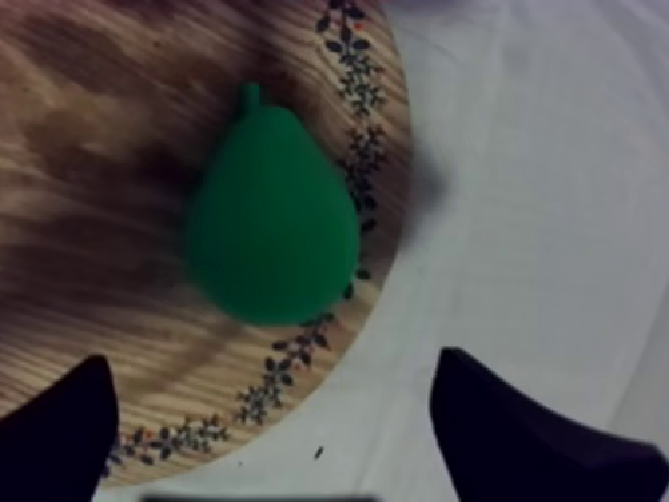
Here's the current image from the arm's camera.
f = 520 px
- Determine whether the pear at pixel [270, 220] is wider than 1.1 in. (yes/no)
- yes
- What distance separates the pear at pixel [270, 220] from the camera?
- 17 cm
